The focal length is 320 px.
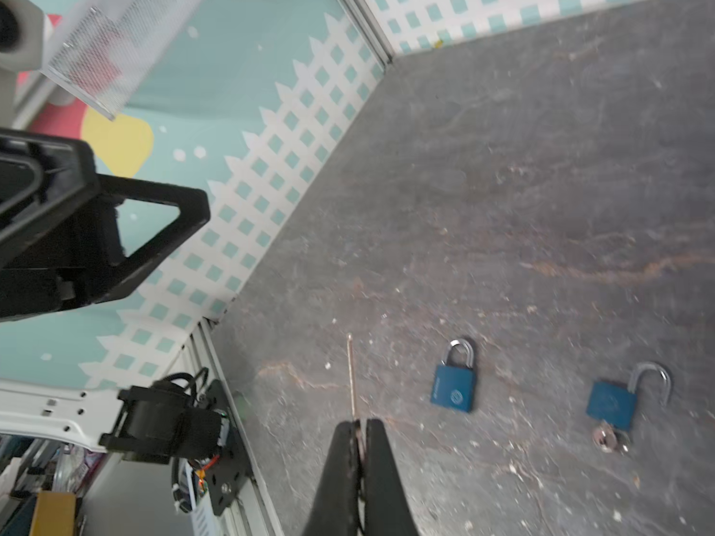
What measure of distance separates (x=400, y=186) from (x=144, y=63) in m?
0.399

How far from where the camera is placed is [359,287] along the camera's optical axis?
1.503 feet

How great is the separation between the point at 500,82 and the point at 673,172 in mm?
269

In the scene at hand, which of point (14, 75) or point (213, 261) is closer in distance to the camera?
point (14, 75)

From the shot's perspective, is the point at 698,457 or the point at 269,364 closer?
the point at 698,457

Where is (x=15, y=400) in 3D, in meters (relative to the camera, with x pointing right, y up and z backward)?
(-0.366, -0.133, -0.350)

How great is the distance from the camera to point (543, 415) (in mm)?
256

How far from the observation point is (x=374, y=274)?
449 millimetres

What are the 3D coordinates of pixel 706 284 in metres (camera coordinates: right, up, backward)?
(0.251, -0.011, -0.228)

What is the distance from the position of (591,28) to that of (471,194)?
0.813ft

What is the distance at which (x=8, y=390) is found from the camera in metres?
0.350

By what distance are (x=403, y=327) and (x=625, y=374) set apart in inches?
7.98

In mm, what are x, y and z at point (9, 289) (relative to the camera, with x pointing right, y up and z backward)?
(-148, -9, -139)

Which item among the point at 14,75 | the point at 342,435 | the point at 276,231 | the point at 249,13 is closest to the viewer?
the point at 342,435

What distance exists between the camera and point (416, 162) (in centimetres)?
50.3

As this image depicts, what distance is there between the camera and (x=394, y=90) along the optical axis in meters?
0.653

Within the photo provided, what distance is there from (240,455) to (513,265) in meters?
0.417

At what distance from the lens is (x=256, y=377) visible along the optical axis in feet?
1.694

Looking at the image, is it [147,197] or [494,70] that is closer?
[147,197]

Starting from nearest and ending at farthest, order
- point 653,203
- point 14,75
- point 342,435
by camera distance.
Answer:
1. point 342,435
2. point 14,75
3. point 653,203

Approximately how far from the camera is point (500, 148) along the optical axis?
1.332 ft

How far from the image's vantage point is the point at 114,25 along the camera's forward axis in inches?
16.40

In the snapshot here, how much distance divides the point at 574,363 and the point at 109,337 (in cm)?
78.5
